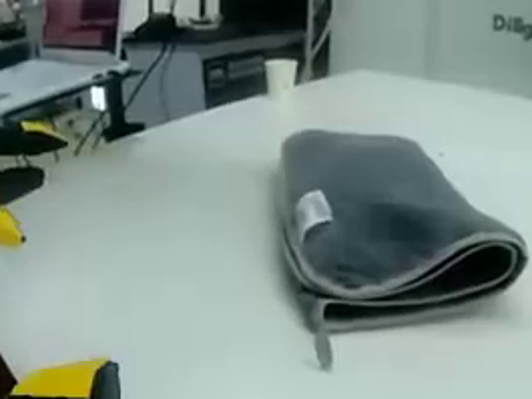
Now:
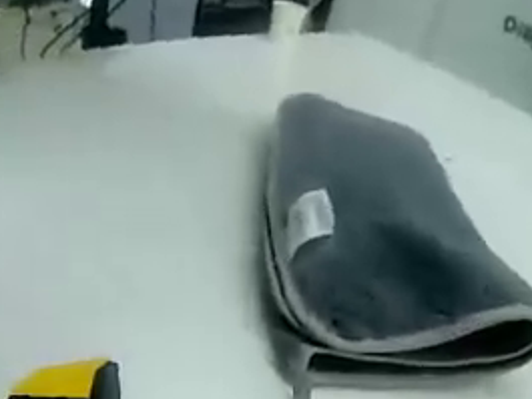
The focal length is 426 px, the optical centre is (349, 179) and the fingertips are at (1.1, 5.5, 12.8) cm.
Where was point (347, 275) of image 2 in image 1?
[346, 244]
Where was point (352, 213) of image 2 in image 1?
[345, 201]
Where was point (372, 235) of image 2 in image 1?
[363, 213]
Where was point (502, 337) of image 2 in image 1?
[483, 266]
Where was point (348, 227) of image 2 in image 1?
[343, 212]
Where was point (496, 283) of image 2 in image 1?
[466, 223]
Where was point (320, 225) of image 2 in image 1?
[318, 215]
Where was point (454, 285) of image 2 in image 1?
[433, 232]
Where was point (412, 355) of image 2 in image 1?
[409, 295]
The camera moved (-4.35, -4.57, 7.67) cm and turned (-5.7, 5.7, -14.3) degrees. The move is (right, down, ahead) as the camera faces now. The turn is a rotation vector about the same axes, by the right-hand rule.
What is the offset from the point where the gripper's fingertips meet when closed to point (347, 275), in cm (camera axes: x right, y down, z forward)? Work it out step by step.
In image 1: (346, 244)
Lens distortion: small
With the camera's turn undone = (346, 244) rotated by (5.7, -5.7, 14.3) degrees = (293, 194)
Parallax in y = 194 - 275 = -81 px
Pixels from centre = 194 - 179 = 15 px
Depth = (focal length * move down - pixels from centre * move ahead) / parallax = (426 * (-4.57) - 15 * 7.67) / (-81) = (-1946.82 - 115.05) / (-81) = -2061.87 / (-81) = 25.5 cm
Right of the camera ≈ -0.1 cm
Down from the camera ≈ 5.9 cm
From the fingertips = (right, down, depth) - fingertips = (-0.1, 5.9, 25.5) - (1.1, 5.5, 12.8) = (-1.2, 0.4, 12.7) cm
Between the fingers? no
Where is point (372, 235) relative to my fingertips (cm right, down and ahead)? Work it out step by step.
In image 1: (363, 213)
Lens distortion: small
With the camera's turn undone = (363, 213) rotated by (5.7, -5.7, 14.3) degrees = (317, 168)
Parallax in y = 168 - 235 = -67 px
Pixels from centre = 168 - 179 = -11 px
Depth = (focal length * move down - pixels from centre * move ahead) / parallax = (426 * (-4.57) - (-11) * 7.67) / (-67) = (-1946.82 - (-84.37)) / (-67) = -1862.45 / (-67) = 27.8 cm
Right of the camera = (x - centre x) * depth / focal length = (372 - 349) * 27.8 / 426 = 1.5 cm
Down from the camera = (y - centre y) * depth / focal length = (235 - 179) * 27.8 / 426 = 3.7 cm
From the fingertips = (right, down, depth) - fingertips = (1.5, 3.7, 27.8) - (1.1, 5.5, 12.8) = (0.4, -1.8, 15.0) cm
Between the fingers? no
